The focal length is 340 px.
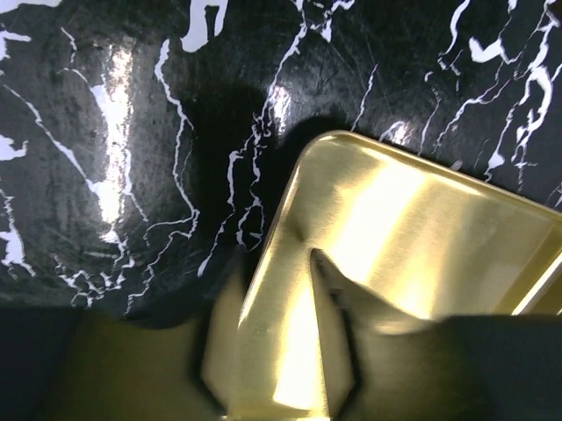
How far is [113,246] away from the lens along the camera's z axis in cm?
13.9

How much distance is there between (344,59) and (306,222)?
6.7 cm

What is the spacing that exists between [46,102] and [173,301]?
82mm

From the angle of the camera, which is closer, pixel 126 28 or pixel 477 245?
pixel 126 28

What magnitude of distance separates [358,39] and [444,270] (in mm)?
122

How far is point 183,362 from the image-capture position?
58 millimetres

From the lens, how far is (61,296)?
0.143m

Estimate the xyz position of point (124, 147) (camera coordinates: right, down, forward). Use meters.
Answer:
(-0.057, -0.024, 0.123)

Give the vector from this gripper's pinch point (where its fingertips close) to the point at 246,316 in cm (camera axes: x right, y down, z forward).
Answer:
(-1.6, 3.1, 1.8)

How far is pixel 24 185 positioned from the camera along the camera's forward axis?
122 millimetres

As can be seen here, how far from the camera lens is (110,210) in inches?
5.20

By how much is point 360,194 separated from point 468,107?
0.058 metres

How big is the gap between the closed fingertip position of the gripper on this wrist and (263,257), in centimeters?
0.8

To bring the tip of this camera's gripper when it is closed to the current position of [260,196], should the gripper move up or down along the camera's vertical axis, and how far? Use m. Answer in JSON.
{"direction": "up", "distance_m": 0.026}

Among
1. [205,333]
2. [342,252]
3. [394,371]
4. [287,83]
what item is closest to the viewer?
[394,371]

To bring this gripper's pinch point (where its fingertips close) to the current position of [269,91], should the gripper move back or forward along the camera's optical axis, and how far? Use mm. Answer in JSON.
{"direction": "back", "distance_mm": 24}

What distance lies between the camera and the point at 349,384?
2.76 inches

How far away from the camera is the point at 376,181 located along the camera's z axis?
148mm

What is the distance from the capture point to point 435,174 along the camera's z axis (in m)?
0.152

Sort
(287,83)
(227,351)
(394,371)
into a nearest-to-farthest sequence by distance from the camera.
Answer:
(394,371), (227,351), (287,83)

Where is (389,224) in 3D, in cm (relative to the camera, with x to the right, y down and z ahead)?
(5.0, 0.5, 15.9)

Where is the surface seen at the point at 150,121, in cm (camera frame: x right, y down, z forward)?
(-4.7, -3.3, 12.2)

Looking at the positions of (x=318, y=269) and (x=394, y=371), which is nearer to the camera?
(x=394, y=371)

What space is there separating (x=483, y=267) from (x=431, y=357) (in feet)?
0.551

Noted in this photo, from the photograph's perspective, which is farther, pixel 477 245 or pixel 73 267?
pixel 477 245

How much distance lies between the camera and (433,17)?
0.126 m

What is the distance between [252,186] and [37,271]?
0.306 feet
